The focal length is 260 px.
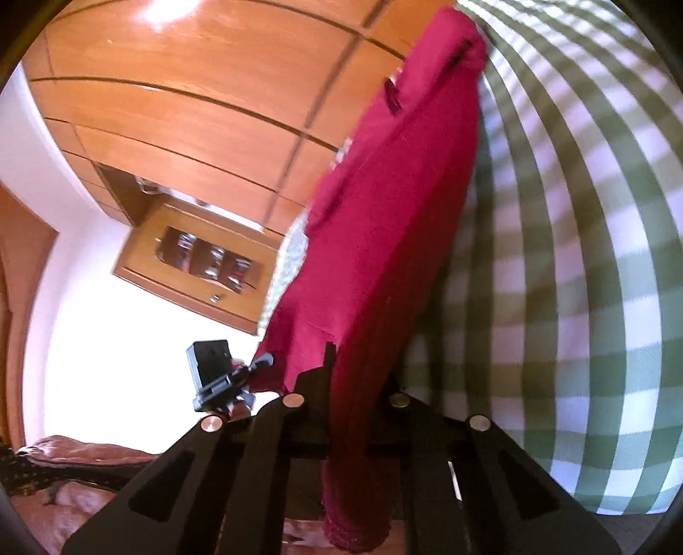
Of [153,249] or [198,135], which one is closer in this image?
[198,135]

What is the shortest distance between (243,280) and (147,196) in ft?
4.571

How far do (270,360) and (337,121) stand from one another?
2.043 ft

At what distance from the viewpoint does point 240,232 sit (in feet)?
8.447

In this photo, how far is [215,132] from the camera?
0.744 metres

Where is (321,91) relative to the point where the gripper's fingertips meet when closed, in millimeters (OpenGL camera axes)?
(-41, 536, -402)

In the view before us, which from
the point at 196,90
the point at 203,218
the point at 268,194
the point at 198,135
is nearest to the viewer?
the point at 196,90

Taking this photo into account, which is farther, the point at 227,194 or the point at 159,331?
the point at 159,331

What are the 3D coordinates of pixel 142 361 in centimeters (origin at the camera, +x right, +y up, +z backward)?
(-187.2, -70.2, -197.5)

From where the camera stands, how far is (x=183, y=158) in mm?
916

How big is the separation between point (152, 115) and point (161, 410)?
7.937 ft

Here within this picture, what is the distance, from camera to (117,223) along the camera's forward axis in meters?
2.114

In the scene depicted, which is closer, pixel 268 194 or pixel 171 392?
pixel 268 194

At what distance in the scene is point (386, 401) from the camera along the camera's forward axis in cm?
8.1

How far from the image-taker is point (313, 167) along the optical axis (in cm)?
83.3

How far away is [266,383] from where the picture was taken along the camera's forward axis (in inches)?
14.23

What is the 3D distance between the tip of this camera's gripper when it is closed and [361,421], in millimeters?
56

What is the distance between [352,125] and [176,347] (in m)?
2.416

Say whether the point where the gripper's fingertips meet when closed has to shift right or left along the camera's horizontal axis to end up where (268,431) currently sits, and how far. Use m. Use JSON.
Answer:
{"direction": "left", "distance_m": 0.020}

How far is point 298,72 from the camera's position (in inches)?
18.99

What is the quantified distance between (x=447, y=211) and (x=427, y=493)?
10.2cm

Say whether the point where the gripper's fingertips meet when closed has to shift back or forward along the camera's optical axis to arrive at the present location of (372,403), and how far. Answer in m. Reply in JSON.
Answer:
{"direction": "back", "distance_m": 0.050}

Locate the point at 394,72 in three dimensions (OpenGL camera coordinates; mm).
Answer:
(127, 475, -426)

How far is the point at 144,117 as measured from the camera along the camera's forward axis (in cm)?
67.5

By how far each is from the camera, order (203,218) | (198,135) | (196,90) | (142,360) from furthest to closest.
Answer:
(203,218)
(142,360)
(198,135)
(196,90)

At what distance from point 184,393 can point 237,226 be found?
5.789 feet

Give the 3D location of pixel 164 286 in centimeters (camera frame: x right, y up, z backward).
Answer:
(-174.1, 2.4, -225.9)
